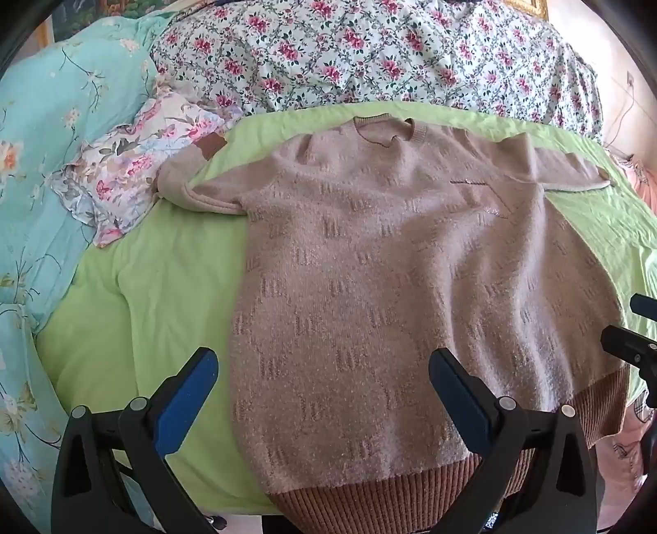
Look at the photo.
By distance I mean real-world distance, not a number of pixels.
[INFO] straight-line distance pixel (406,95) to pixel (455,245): 49 cm.
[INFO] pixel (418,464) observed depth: 14 cm.
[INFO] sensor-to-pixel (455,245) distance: 25 cm.
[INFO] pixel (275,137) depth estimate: 46 cm.
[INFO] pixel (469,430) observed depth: 6 cm.
